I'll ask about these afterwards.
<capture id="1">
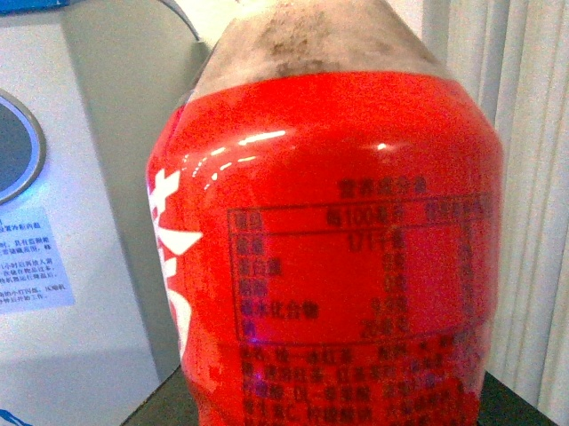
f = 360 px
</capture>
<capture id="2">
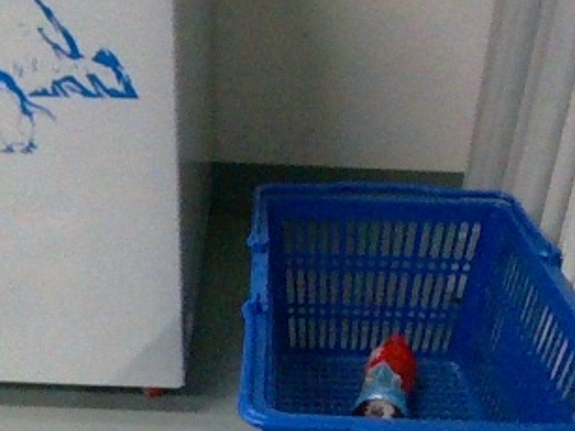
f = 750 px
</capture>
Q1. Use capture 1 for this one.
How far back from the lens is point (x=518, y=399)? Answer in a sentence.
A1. From the look of it, point (x=518, y=399) is 0.064 m from the camera.

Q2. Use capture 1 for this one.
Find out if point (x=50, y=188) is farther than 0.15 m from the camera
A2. Yes

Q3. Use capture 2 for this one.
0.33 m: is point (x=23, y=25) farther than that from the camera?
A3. Yes

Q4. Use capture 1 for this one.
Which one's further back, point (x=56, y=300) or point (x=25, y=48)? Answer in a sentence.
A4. Ranking point (x=56, y=300) and point (x=25, y=48) by depth, the farther comes out as point (x=56, y=300).

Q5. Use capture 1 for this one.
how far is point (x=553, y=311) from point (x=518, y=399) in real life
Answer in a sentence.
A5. In the real scene, point (x=518, y=399) and point (x=553, y=311) are separated by 0.478 m, point to point.

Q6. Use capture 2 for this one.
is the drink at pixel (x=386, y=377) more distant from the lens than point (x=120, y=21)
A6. Yes

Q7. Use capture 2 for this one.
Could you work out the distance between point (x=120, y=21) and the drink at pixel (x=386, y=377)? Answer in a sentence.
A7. The distance from point (x=120, y=21) to the drink at pixel (x=386, y=377) is 0.512 m.

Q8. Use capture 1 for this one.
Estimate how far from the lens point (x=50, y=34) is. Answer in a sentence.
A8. The estimated depth of point (x=50, y=34) from the camera is 0.200 m.

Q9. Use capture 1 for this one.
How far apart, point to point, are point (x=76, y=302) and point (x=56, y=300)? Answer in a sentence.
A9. The segment joining point (x=76, y=302) and point (x=56, y=300) has a length of 0.014 m.

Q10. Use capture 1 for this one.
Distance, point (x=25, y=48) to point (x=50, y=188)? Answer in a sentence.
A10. Going straight from point (x=25, y=48) to point (x=50, y=188) covers 0.083 m.

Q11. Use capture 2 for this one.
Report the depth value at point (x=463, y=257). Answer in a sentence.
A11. The camera is separated from point (x=463, y=257) by 0.984 m.

